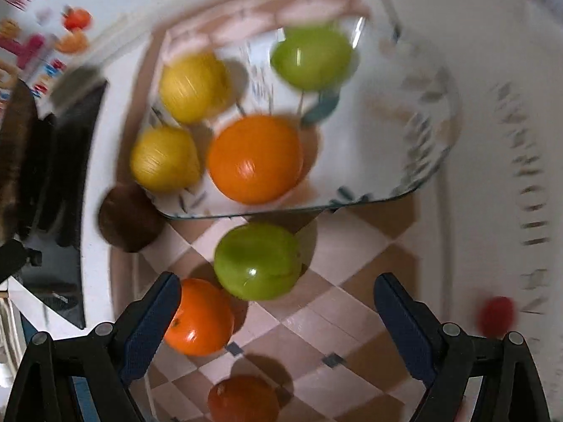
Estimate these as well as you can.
Input: Using a camera-centered coordinate system with x right, y down, z forward, where is the green apple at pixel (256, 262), in cm?
Output: (-1.2, 3.4, 14.6)
